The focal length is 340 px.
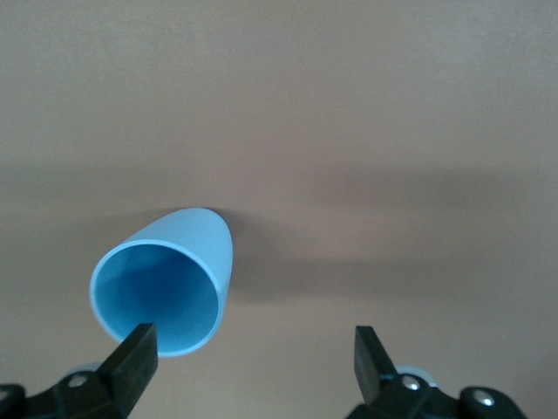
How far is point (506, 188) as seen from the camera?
0.276m

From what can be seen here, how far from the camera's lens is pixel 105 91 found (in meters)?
0.259

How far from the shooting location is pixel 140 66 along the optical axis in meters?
0.254

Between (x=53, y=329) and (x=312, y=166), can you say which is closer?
(x=312, y=166)

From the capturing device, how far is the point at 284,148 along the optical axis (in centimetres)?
27.0

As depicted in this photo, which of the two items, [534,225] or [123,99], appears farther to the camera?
[534,225]

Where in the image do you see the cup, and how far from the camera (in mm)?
[173,280], 263 mm

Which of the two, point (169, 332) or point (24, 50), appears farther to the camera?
point (24, 50)

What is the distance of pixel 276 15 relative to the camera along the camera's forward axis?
242 mm

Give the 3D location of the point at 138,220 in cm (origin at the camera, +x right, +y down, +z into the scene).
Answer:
(-12.3, 0.8, 29.0)

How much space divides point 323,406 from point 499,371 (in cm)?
17.7

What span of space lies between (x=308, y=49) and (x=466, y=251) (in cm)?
21.5

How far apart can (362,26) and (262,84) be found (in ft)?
0.272

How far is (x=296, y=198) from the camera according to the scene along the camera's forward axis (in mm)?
282

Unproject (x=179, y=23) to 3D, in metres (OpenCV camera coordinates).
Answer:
(-0.075, -0.137, 0.245)

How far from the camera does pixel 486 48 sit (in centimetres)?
24.6

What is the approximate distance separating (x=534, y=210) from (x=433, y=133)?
0.112m

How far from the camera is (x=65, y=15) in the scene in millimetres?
245
